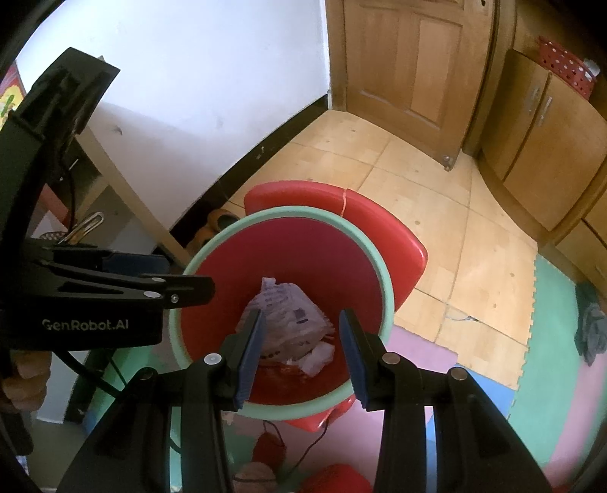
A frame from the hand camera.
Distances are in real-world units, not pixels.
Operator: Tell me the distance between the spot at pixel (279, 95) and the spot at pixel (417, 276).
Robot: around 1.069 metres
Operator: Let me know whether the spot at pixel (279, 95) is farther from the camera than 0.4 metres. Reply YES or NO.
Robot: YES
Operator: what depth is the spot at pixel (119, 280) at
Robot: around 0.084 metres
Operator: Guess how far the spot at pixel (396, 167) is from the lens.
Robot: around 1.003 metres
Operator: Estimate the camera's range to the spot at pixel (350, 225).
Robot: around 0.285 metres
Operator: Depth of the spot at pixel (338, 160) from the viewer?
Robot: around 1.055 metres
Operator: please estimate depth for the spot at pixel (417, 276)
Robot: around 0.278 metres
